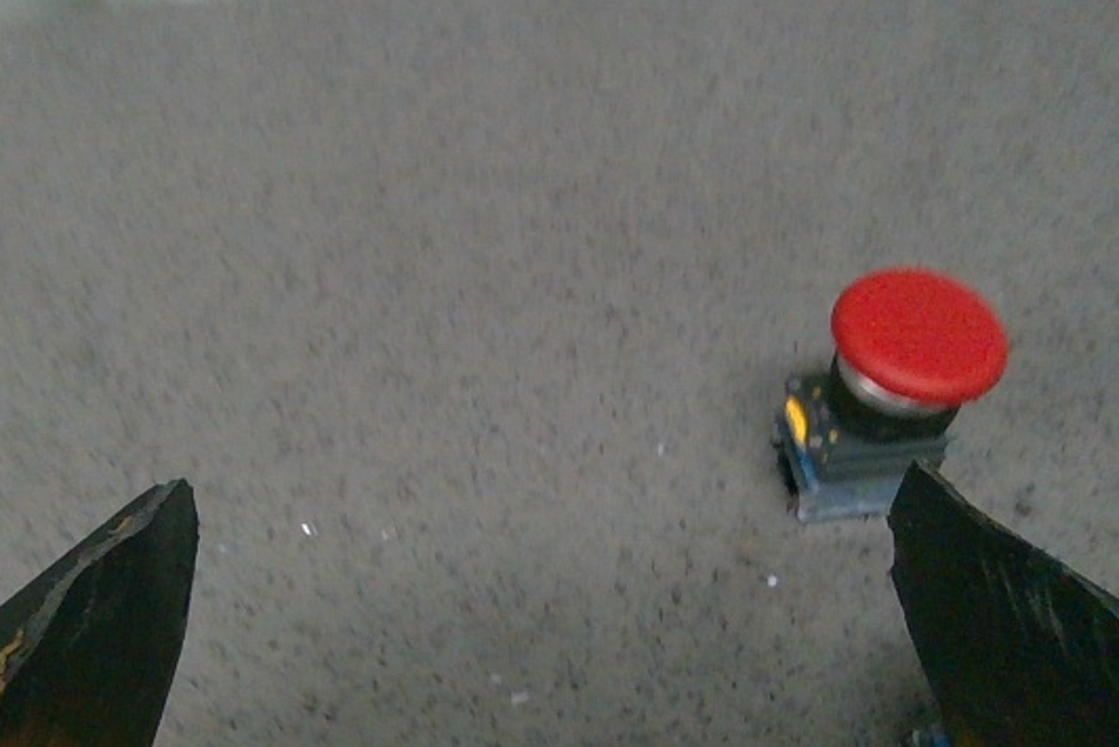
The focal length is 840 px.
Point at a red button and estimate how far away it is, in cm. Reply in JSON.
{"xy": [916, 331], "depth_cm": 19.2}
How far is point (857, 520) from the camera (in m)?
0.242
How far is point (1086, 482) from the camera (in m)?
0.243
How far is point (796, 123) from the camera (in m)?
0.354
